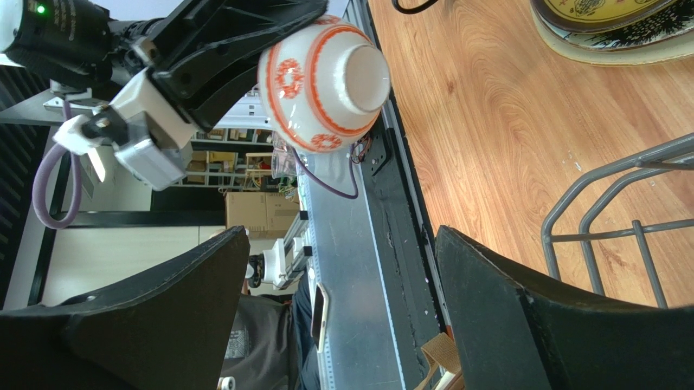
What's the remaining forward stroke to the bowl at (322, 81), in centimetres? Round it. Just the number. 13
Where does the bowl at (322, 81) sit, left or right, with respect to the gripper? left
